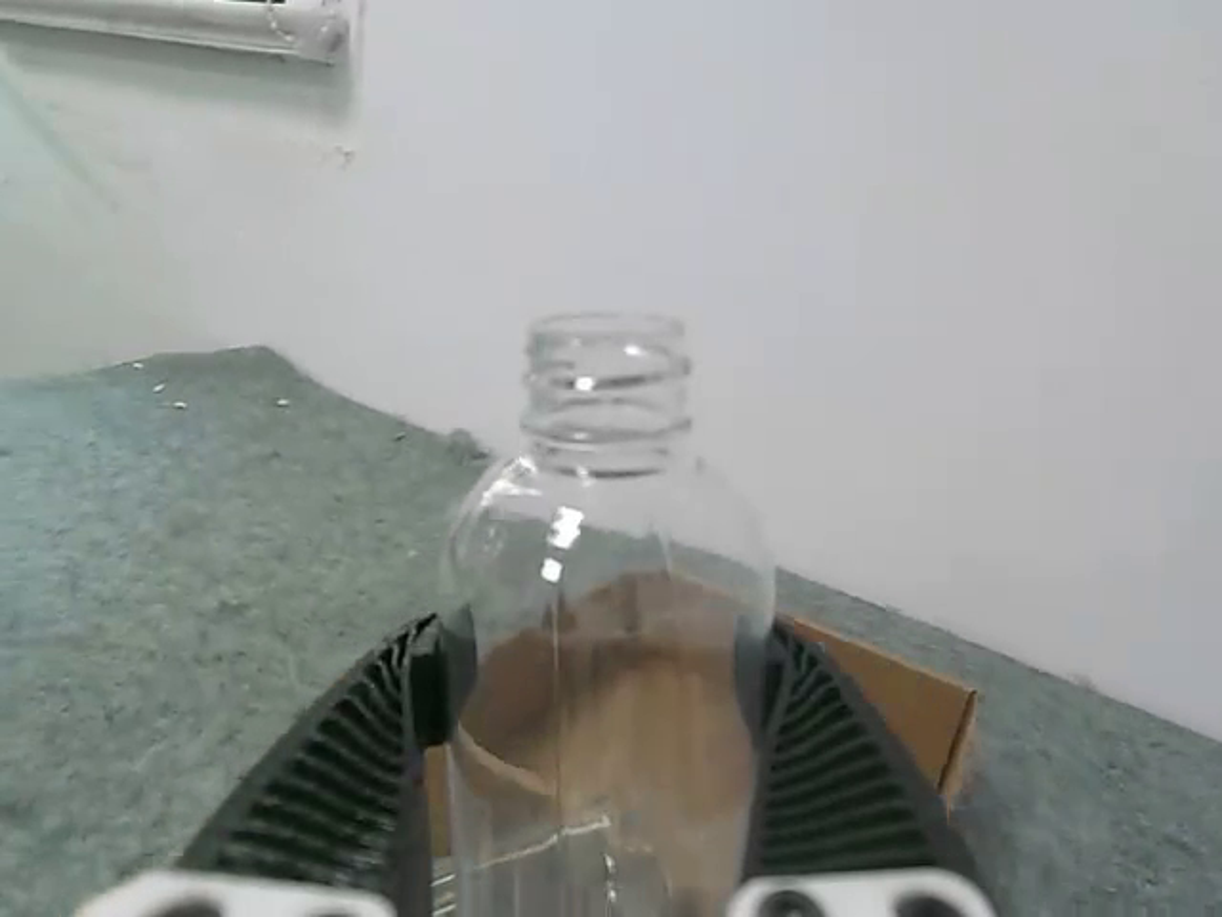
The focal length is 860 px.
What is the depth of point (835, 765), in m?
0.094
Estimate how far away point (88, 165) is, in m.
0.915
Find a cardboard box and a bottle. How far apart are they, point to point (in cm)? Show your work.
Cardboard box: pixel (927, 707), depth ≈ 36.8 cm
Bottle: pixel (608, 621), depth ≈ 11.3 cm
Gap across the image ≈ 15.5 cm
Depth gap = 36.8 - 11.3 = 25.5 cm
Distance = √(gap across the image² + depth gap²) = √(15.5² + 25.5²) = 29.8 cm
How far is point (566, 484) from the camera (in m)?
0.116
